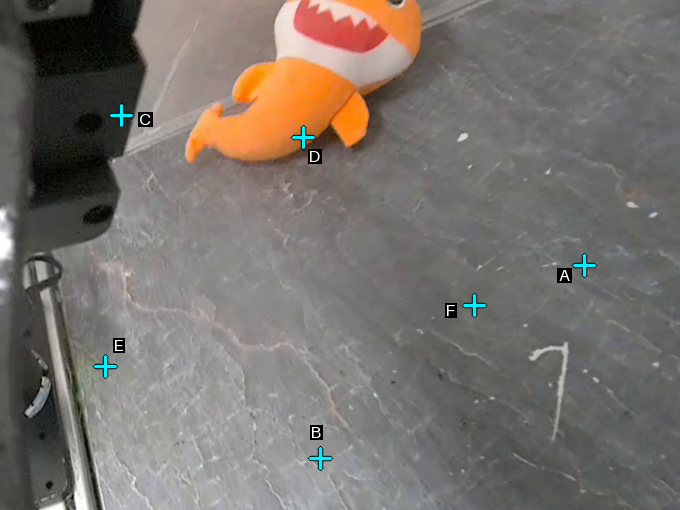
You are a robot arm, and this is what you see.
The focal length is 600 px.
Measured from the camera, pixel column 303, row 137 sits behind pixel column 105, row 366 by 128 millimetres.
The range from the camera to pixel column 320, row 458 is 429 millimetres.
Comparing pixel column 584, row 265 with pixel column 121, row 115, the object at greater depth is pixel column 584, row 265.
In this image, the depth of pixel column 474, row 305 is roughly 506 millimetres.
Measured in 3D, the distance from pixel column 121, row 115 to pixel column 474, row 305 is 411 millimetres.
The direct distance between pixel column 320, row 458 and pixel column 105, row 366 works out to 183 millimetres.
